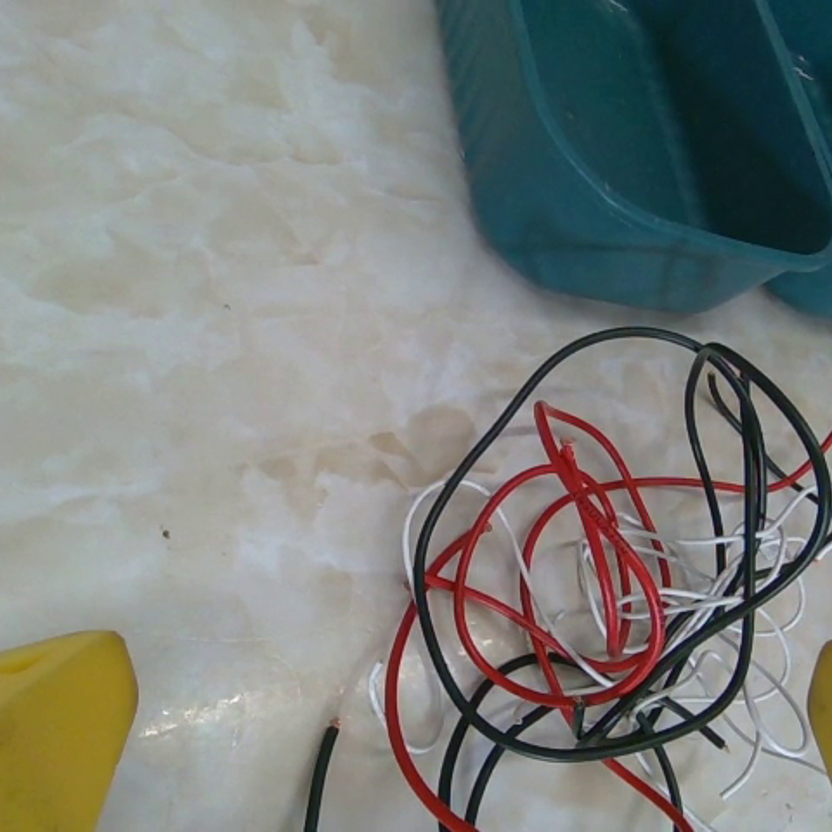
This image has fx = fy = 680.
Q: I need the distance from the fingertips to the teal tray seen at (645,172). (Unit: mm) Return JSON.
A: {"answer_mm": 311}
